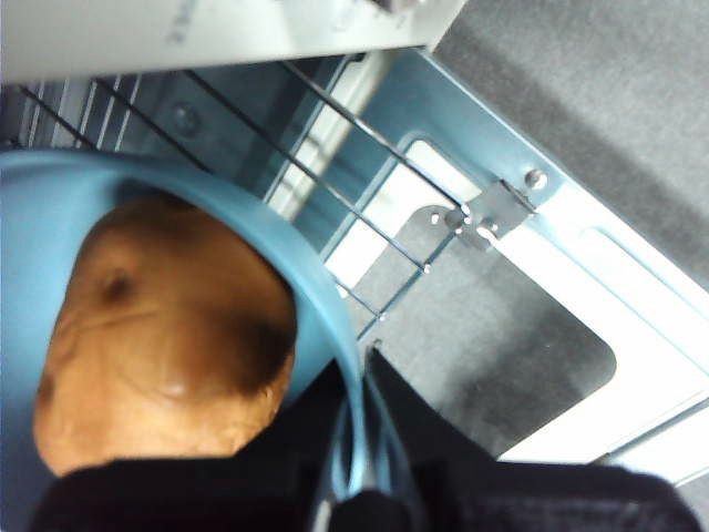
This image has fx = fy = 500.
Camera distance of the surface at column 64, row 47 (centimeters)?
4.7 centimeters or so.
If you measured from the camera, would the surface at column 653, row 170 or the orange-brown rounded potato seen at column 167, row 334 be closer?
Should be the orange-brown rounded potato seen at column 167, row 334.
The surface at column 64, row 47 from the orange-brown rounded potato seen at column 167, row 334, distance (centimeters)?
Roughly 7.1 centimeters.
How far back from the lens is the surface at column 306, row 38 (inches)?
Roughly 3.3 inches.
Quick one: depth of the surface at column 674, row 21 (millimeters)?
Maybe 163 millimeters.
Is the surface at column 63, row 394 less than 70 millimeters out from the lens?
No.
